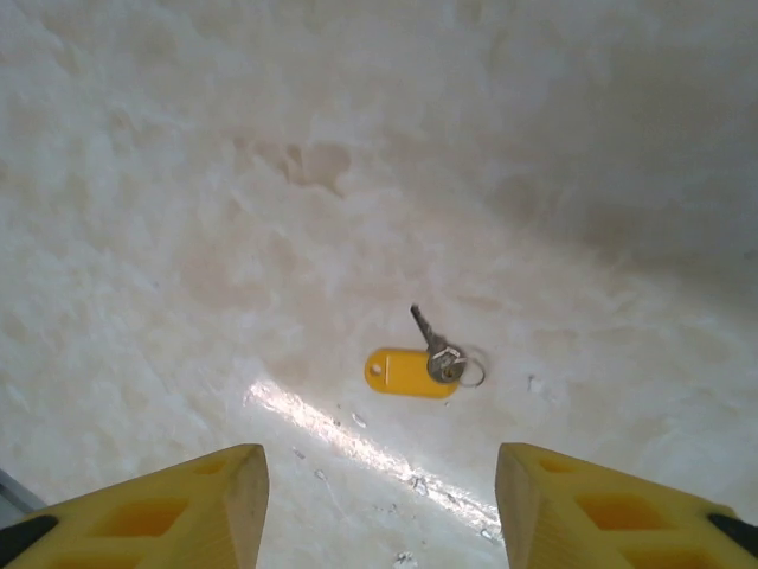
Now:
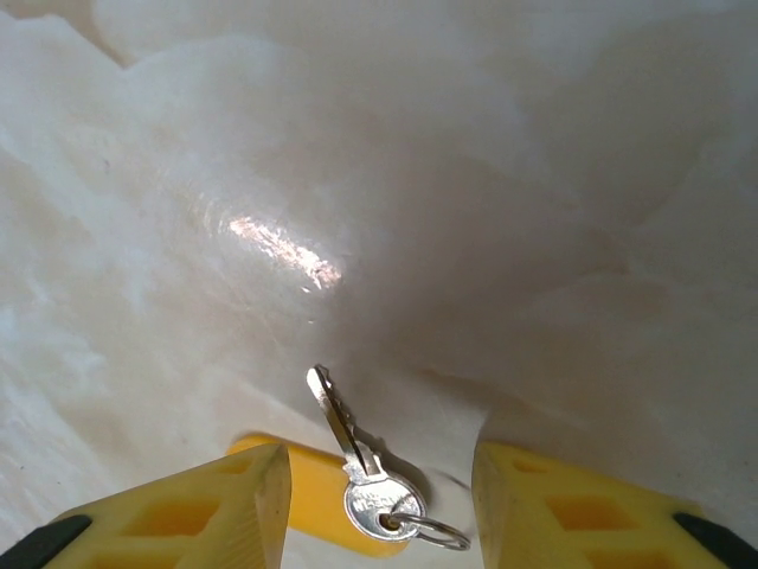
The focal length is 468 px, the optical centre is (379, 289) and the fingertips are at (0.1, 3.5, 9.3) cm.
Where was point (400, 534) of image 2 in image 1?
[453, 378]
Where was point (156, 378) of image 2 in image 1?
[331, 331]
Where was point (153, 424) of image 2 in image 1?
[324, 359]
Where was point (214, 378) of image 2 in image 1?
[362, 324]
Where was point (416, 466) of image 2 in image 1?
[460, 345]
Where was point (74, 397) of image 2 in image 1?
[279, 354]
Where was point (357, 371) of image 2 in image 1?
[432, 303]
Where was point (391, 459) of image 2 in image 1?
[449, 342]
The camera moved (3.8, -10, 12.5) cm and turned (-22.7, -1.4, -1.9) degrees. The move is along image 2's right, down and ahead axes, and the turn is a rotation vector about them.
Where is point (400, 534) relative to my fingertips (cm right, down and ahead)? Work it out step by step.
Match in image 1: (453, 378)
Lens distortion: small
With the camera's turn undone = (453, 378) rotated by (22.7, 1.4, 1.9) degrees = (465, 193)
Shift in y = 193 - 534 = -341 px
Pixels from centre = 193 - 289 = -96 px
Depth = (focal length · move down - pixels from centre · move ahead) / shift = (468 · (-10) - (-96) · 12.5) / (-341) = (-4680 - (-1200)) / (-341) = -3480 / (-341) = 10.2 cm
Right of the camera = (x - centre x) · depth / focal length = (400 - 379) · 10.2 / 468 = 0.5 cm
Down from the camera = (y - centre y) · depth / focal length = (534 - 289) · 10.2 / 468 = 5.3 cm
Offset = (right, down, depth) - fingertips = (0.5, 5.3, 10.2) - (0.1, 3.5, 9.3) = (0.4, 1.8, 0.9) cm
Between the fingers? no
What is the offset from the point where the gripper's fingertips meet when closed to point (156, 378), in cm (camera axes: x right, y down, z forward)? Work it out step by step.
Match in image 1: (331, 331)
Lens distortion: small
With the camera's turn undone = (331, 331) rotated by (22.7, 1.4, 1.9) degrees = (343, 139)
Shift in y = 139 - 378 = -239 px
Pixels from centre = 139 - 289 = -150 px
Depth = (focal length · move down - pixels from centre · move ahead) / shift = (468 · (-10) - (-150) · 12.5) / (-239) = (-4680 - (-1875)) / (-239) = -2805 / (-239) = 11.7 cm
Right of the camera = (x - centre x) · depth / focal length = (156 - 379) · 11.7 / 468 = -5.6 cm
Down from the camera = (y - centre y) · depth / focal length = (378 - 289) · 11.7 / 468 = 2.2 cm
Offset = (right, down, depth) - fingertips = (-5.6, 2.2, 11.7) - (0.1, 3.5, 9.3) = (-5.7, -1.3, 2.4) cm
Between the fingers? no
